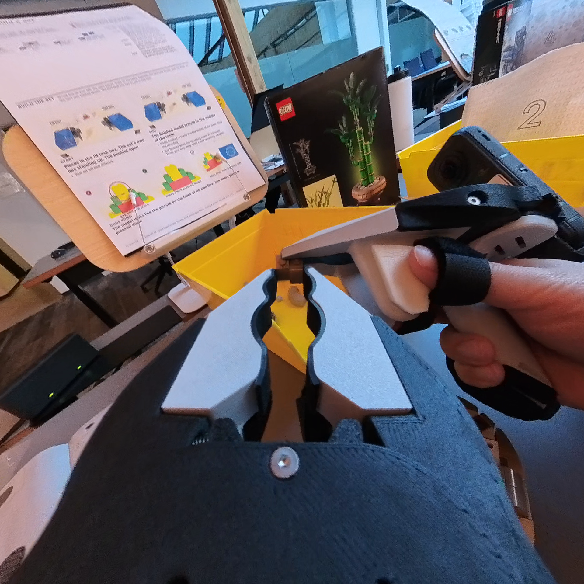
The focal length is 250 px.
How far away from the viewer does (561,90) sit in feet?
1.23

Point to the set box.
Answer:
[331, 132]

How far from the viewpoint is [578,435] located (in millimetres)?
162

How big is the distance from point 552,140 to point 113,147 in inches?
23.35

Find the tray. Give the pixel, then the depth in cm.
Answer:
(240, 240), 46.4 cm

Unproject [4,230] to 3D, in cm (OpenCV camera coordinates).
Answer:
(-358.3, -76.8, 305.6)

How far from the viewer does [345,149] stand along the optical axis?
0.43 metres

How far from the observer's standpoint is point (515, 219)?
125 mm

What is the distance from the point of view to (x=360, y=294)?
0.511 feet

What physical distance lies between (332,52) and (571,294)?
6.53 metres

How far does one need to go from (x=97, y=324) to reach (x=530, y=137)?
3130 millimetres

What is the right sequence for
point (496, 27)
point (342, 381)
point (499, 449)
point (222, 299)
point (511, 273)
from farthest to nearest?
point (496, 27) → point (222, 299) → point (499, 449) → point (511, 273) → point (342, 381)

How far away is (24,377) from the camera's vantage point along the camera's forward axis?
0.37 metres

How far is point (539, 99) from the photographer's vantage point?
1.287ft

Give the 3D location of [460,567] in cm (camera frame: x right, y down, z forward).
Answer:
(2.6, 4.3, 3.8)

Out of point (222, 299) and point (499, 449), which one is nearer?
point (499, 449)

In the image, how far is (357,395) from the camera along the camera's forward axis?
0.07m

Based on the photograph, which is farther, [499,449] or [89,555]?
[499,449]

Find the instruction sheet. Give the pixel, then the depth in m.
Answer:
[126, 126], 0.385 m

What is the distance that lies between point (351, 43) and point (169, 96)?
21.769ft
